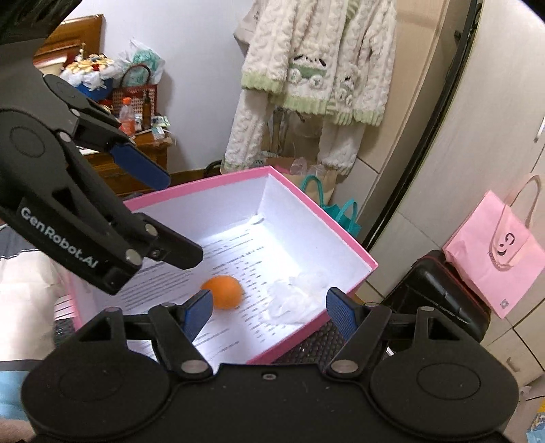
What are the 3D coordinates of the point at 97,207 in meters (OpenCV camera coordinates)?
(-0.067, -0.011, 0.083)

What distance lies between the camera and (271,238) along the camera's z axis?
0.40 metres

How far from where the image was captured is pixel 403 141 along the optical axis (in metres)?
0.90

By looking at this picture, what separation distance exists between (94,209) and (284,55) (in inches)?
28.53

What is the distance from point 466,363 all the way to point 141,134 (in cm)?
109.2

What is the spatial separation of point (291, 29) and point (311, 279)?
67.1 cm

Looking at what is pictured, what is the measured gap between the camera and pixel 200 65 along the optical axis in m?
1.03

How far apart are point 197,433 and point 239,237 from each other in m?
0.36

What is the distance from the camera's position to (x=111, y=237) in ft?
0.25

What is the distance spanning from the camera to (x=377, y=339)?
69mm

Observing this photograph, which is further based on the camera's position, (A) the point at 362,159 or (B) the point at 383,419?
(A) the point at 362,159

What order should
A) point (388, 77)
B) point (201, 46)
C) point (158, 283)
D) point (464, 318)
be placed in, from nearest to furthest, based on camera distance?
point (158, 283)
point (464, 318)
point (388, 77)
point (201, 46)

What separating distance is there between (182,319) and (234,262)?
262 mm

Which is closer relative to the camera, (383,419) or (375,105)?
(383,419)

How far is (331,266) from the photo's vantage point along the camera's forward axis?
31.6cm

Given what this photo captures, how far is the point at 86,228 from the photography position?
67mm

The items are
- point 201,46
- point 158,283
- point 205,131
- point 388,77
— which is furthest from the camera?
point 205,131

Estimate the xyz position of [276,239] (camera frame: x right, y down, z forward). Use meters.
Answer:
(0.012, 0.004, 0.395)

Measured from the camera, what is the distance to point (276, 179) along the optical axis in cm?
35.5

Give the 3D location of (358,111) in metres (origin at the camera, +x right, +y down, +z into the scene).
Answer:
(0.328, -0.458, 0.811)

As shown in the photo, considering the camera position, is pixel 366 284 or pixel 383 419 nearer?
pixel 383 419

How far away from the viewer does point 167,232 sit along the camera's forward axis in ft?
0.39

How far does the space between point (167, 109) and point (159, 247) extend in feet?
4.24
